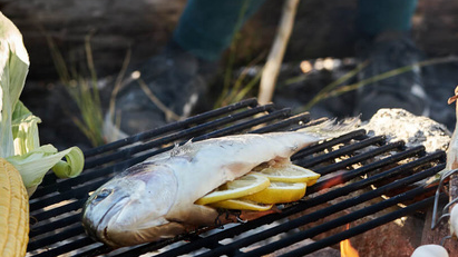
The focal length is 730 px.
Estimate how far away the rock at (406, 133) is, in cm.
240.6
